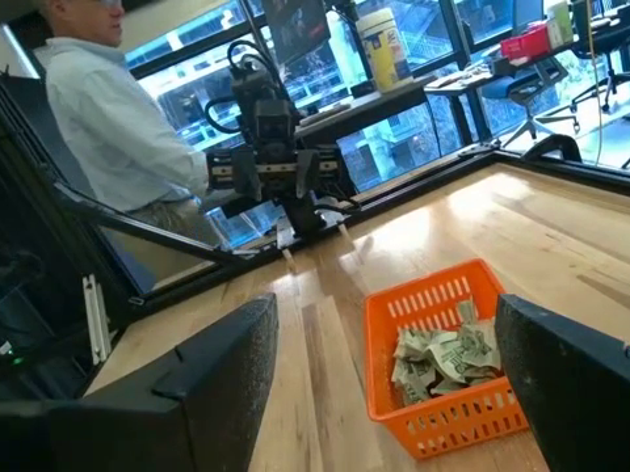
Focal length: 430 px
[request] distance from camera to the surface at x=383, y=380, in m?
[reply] 0.31 metres
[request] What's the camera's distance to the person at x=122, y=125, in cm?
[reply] 98 centimetres
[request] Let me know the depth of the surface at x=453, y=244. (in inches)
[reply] 22 inches
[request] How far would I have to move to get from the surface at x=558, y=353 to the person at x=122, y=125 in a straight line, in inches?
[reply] 41 inches
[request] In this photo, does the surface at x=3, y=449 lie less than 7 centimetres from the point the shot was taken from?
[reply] yes
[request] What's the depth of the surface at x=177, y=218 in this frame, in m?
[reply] 1.12 metres
